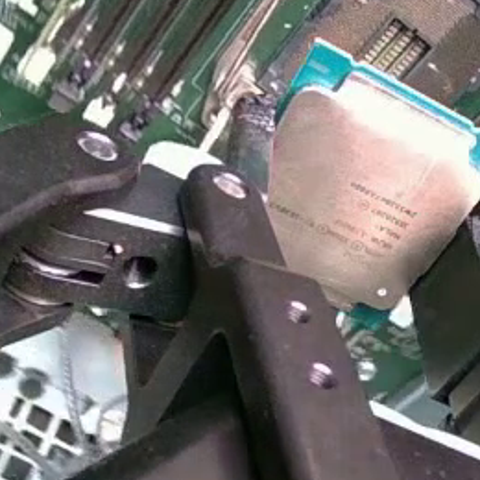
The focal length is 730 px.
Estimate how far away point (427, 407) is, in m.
0.268
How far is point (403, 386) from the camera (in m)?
0.283
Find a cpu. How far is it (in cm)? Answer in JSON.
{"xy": [372, 198], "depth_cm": 14.5}
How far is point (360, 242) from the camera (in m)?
0.151
